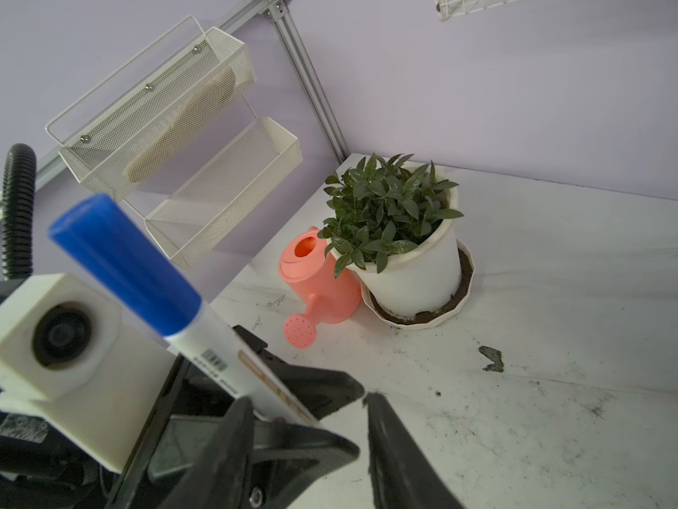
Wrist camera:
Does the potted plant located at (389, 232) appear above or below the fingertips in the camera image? The potted plant located at (389, 232) appears above the fingertips in the camera image.
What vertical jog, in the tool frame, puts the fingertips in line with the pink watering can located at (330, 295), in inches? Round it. Go 6 inches down.
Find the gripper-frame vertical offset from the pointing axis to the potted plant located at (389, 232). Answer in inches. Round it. Move 1 inch down.
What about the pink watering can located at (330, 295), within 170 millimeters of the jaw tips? no
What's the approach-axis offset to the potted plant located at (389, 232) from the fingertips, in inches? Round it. Looks like 8 inches.
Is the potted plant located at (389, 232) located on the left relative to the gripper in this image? no
